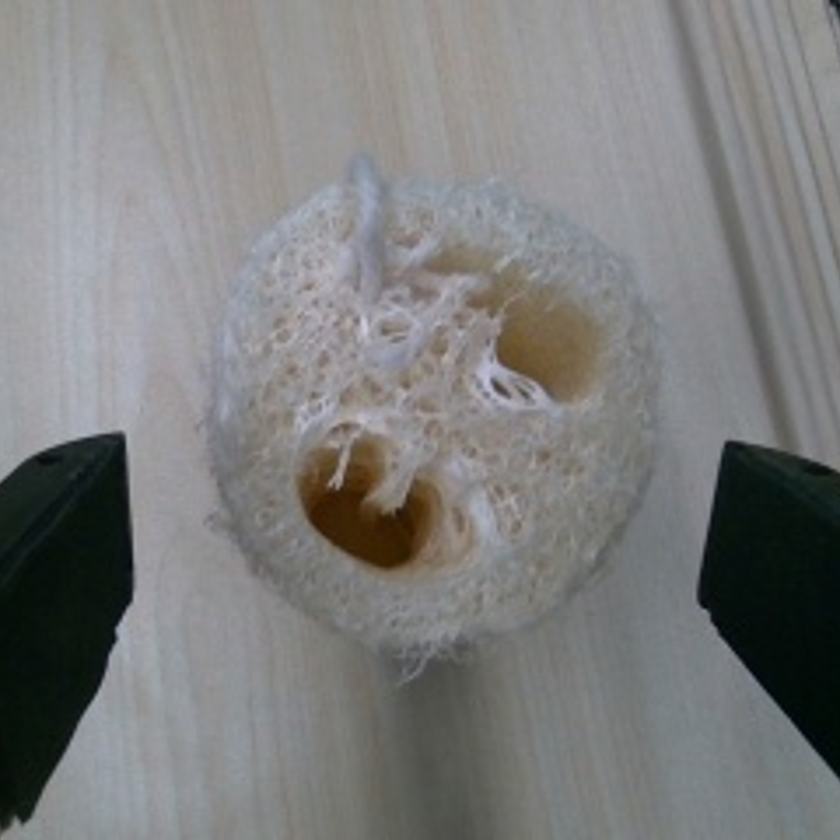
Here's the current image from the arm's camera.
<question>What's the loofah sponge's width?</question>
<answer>2.3 in</answer>
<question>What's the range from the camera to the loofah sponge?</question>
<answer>3.8 in</answer>
